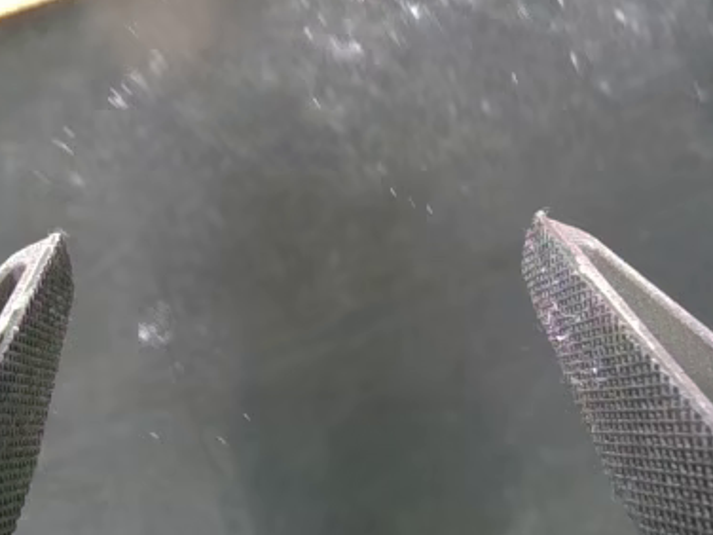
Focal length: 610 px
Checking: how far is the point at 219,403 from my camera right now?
32.5 cm
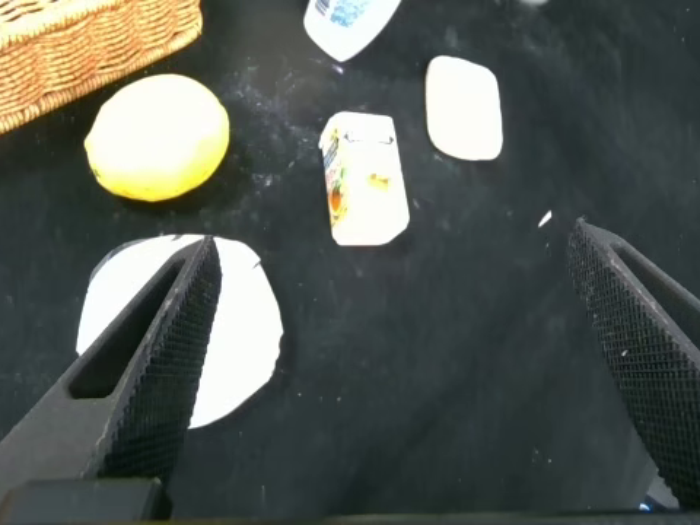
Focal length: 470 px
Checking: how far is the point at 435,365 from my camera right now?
31.8 cm
